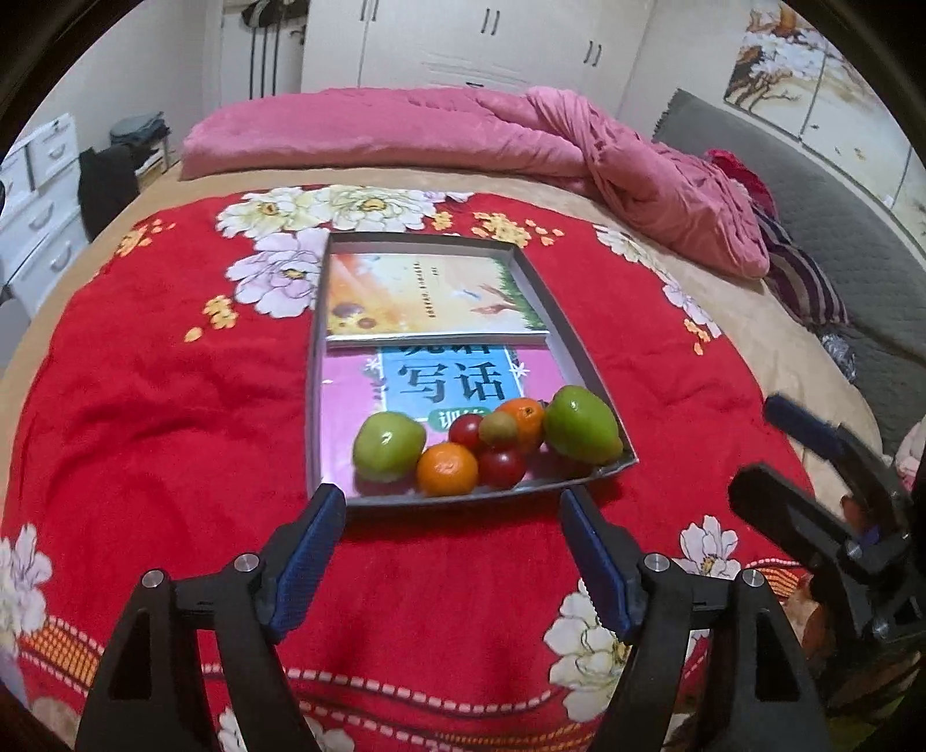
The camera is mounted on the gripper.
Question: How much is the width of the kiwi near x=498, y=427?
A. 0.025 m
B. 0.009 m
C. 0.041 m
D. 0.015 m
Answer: A

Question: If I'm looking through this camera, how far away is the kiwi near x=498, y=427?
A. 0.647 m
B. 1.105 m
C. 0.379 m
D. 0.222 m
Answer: D

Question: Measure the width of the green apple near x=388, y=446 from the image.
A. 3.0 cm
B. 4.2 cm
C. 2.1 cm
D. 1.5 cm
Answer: B

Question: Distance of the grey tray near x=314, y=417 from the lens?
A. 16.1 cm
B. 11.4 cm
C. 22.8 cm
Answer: C

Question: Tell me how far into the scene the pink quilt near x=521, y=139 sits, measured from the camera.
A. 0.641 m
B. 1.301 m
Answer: A

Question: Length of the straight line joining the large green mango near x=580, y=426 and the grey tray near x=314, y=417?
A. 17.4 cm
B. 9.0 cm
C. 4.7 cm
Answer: A

